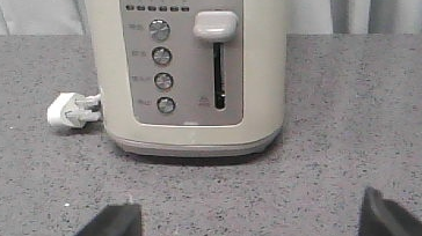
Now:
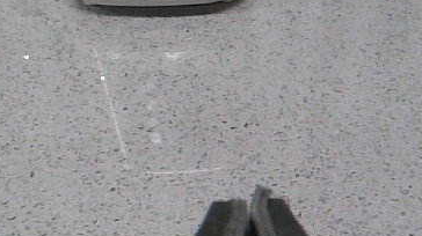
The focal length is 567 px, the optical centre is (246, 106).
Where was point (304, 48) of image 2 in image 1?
[330, 204]
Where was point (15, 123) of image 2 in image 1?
out of view
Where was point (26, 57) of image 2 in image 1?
[66, 205]
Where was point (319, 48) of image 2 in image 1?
[345, 205]
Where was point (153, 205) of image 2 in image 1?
out of view
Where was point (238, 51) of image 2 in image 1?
[267, 205]
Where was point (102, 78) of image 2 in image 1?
hidden
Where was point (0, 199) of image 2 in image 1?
out of view
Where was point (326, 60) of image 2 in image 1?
[352, 219]
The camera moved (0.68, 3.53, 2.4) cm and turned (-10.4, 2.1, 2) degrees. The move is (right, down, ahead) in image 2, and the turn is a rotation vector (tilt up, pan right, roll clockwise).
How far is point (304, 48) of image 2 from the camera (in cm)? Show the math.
Match in image 1: (330, 204)
Lens distortion: small
Without the rotation = (330, 204) rotated by (10.4, -2.1, -2) degrees = (309, 97)
Shift in y = 97 - 48 = 49 px
Pixels from centre = 97 - 106 = -9 px
Depth = (focal length * move down - pixels from centre * move ahead) / shift = (567 * 3.53 - (-9) * 2.4) / 49 = (2001.51 - (-21.6)) / 49 = 2023.11 / 49 = 41.3 cm
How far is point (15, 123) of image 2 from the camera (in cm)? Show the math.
Match in image 1: out of view, so can't triangulate
Depth by eye ≈ 35.5 cm
